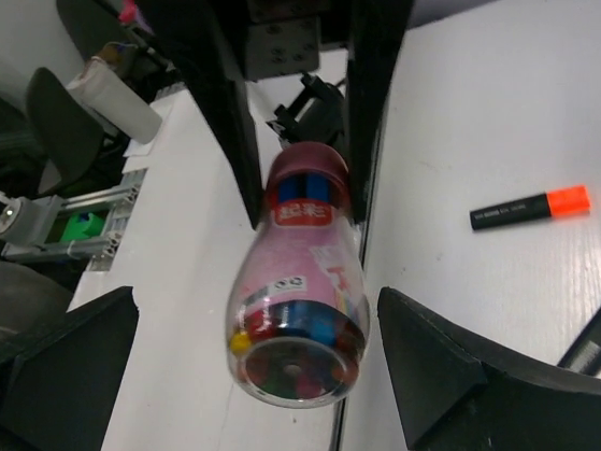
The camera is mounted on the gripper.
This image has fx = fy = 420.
Find the left/right offset of the orange-capped highlighter relative to the tips of the gripper. I need it in centimeters. right by 28.5
How far is the bottle from my fingertips, in centimeters? Number only. 3.2
